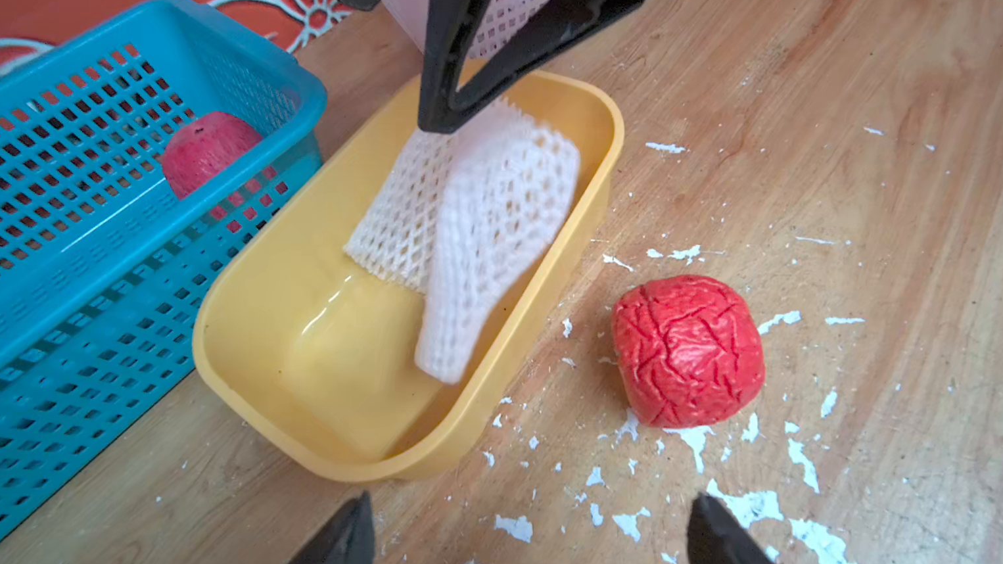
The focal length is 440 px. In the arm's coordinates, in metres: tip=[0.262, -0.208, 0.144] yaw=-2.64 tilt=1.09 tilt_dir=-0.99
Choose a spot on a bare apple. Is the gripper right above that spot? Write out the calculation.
Bare apple: pixel (687, 351)
Going straight down, the gripper lands at: (577, 562)
Gap right in the image ≈ 0.053 m
Gap up in the image ≈ 0.063 m
Image right, in the arm's axes = (cos(yaw), sin(yaw)) = (cos(-2.64), sin(-2.64)) = (-0.877, -0.481)
Image up, in the arm's axes = (-sin(yaw), cos(yaw)) = (0.481, -0.877)
Move = gap right × image right + gap up × image up = 0.053 × (-0.877, -0.481) + 0.063 × (0.481, -0.877) = (-0.016, -0.081) m
Target = tip + move = (0.262, -0.208) + (-0.016, -0.081) = (0.246, -0.289) m
Distance to move = √((-0.016)² + (-0.081)²) = 0.083 m
Lined up (within 0.02 m)? 0.083 ≥ 0.02, so no
